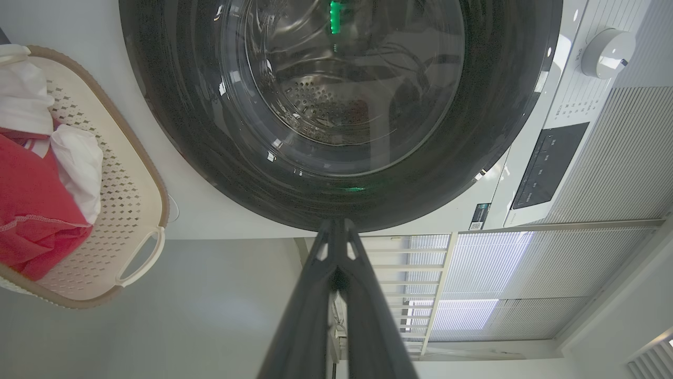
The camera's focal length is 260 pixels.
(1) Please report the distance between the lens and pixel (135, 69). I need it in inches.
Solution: 12.4 inches
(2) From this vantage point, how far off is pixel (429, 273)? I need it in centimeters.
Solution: 207.6 centimeters
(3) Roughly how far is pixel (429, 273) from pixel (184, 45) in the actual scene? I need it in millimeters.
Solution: 2138 millimeters
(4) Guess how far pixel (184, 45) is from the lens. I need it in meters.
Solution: 0.307 meters
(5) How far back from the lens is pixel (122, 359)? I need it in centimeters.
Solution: 50.3 centimeters
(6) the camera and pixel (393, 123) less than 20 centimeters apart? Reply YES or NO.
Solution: NO
